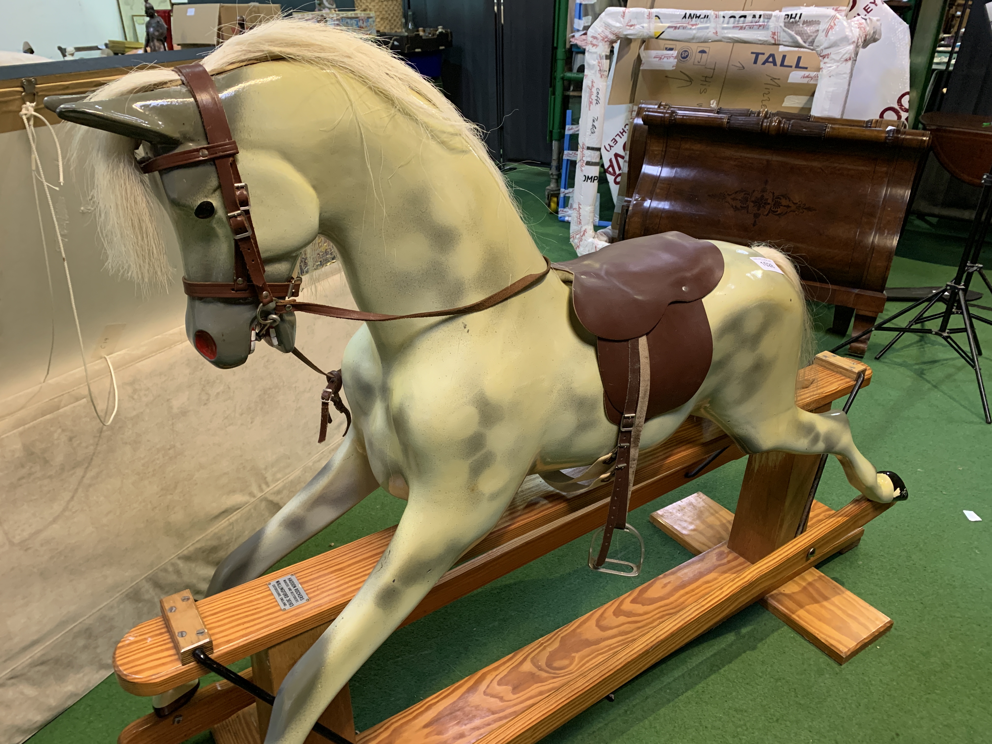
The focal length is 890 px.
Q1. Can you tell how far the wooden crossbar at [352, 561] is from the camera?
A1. 118 cm

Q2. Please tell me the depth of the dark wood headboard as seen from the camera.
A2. 258 cm

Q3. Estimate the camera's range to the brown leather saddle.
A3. 118 cm

